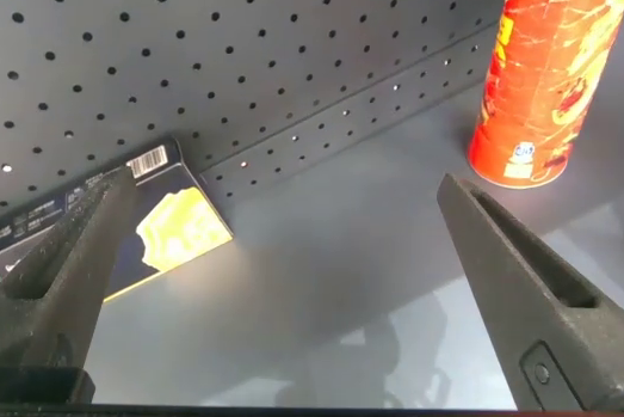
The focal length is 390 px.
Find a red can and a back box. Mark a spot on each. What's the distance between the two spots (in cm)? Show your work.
Red can: pixel (535, 94), depth ≈ 23.1 cm
Back box: pixel (142, 220), depth ≈ 29.1 cm
Offset across the image ≈ 26.2 cm
Depth offset = 29.1 - 23.1 = 6.0 cm
Distance = √(offset across the image² + depth offset²) = √(26.2² + 6.0²) = 26.9 cm
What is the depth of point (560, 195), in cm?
28.6
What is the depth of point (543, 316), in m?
0.080
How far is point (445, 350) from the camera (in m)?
0.246
